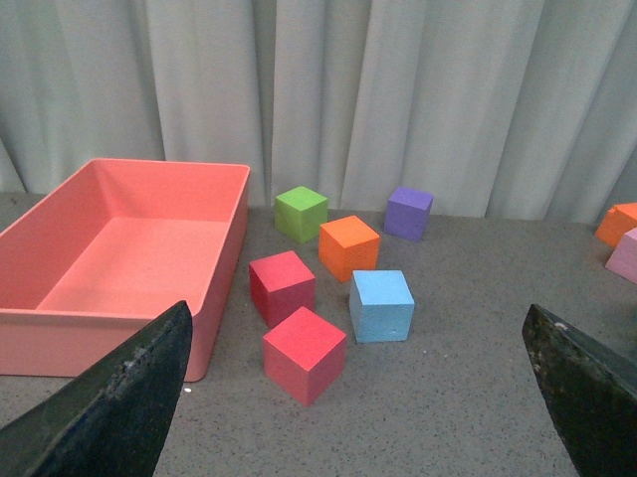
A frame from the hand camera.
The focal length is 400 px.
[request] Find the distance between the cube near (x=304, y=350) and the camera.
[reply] 374mm.
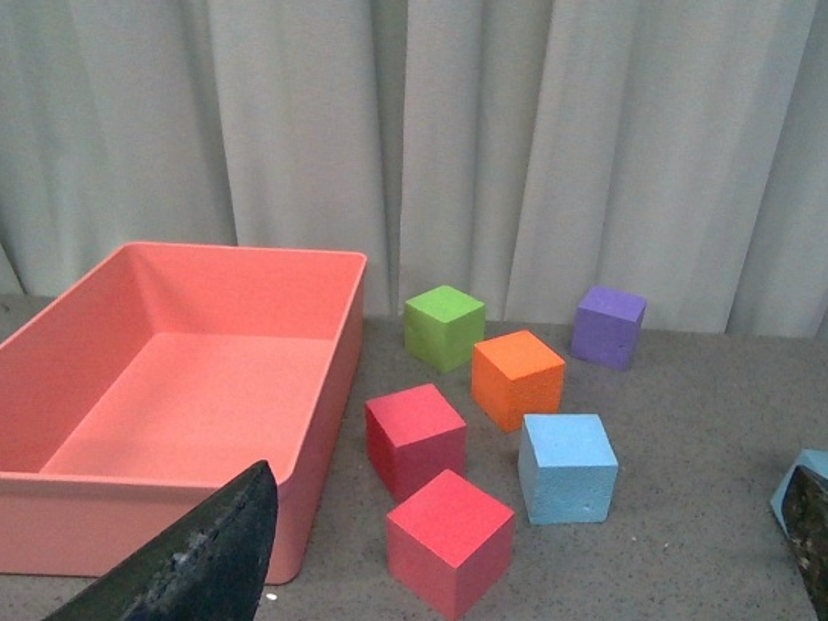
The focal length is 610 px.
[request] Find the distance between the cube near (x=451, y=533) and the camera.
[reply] 377mm.
